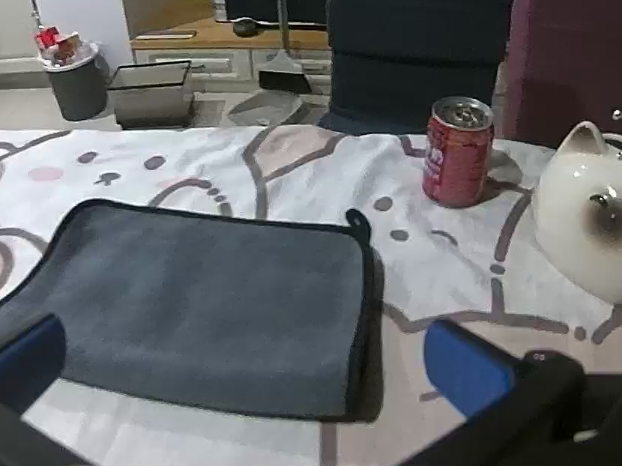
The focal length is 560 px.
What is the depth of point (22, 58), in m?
2.434
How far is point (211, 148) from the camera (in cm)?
62.3
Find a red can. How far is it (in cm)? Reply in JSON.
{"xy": [460, 122], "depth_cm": 47.7}
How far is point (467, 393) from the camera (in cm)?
10.9
